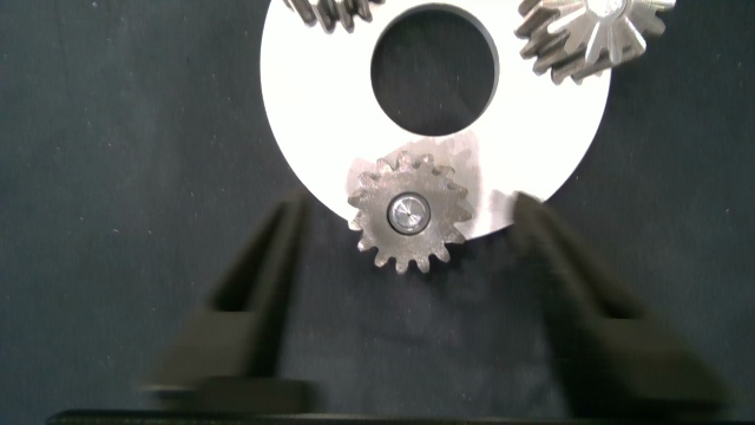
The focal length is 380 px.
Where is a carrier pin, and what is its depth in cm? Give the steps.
Location: (408, 213)
Edges: (387, 214), (429, 214)
Size in pixels = 429 − 387 = 42 px
Real size ≈ 1.4 cm
Distance = focal length × real size / size in pixels = 380 × 1.4 / 42 = 12.7 cm
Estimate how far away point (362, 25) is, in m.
0.149
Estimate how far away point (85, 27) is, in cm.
15.9
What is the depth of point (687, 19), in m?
0.154
